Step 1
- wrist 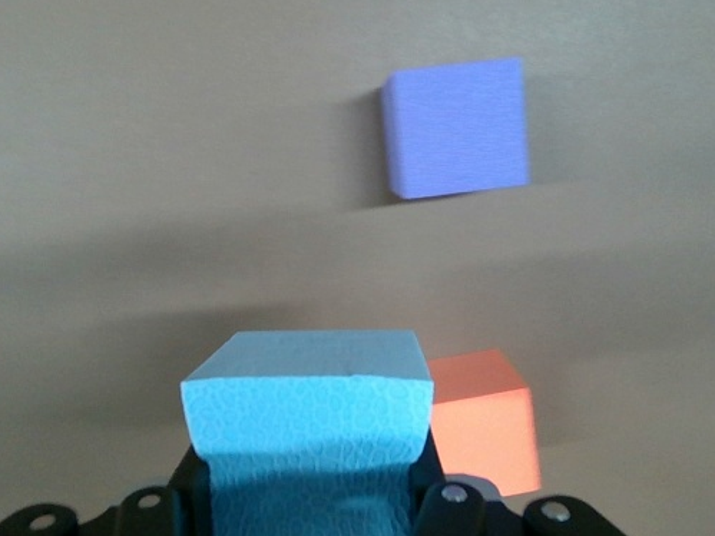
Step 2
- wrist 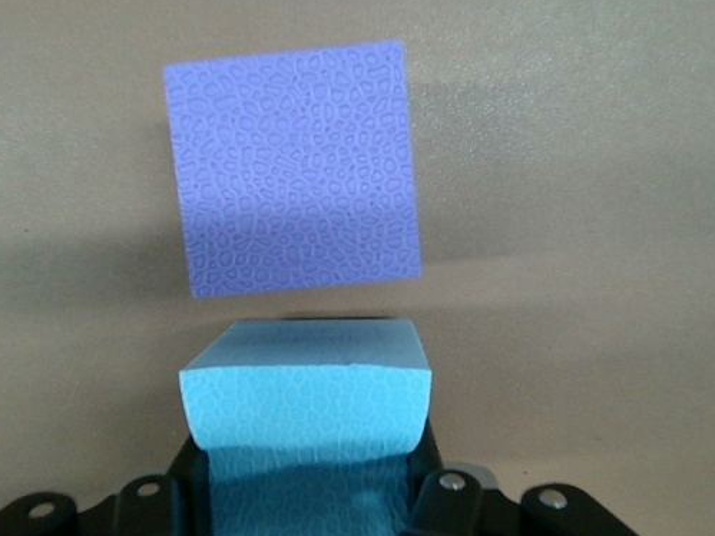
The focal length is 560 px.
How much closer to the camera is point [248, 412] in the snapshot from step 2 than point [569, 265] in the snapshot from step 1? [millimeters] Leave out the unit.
194

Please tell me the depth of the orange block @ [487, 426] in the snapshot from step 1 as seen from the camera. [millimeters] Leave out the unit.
286

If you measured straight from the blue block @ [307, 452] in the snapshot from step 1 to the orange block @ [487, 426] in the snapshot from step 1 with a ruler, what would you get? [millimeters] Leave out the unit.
175

